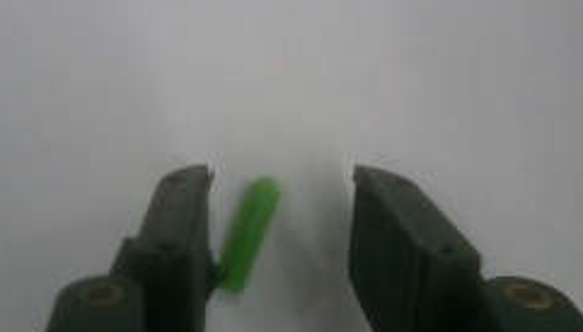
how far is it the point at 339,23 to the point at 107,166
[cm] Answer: It's about 6.2 centimeters.
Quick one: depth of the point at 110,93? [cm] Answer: About 11.6 centimeters from the camera.
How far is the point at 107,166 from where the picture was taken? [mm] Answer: 115 millimeters from the camera.
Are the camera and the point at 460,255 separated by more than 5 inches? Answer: no
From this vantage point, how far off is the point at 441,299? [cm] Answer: The point at 441,299 sits about 7.2 centimeters away.
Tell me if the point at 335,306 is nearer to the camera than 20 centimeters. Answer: yes
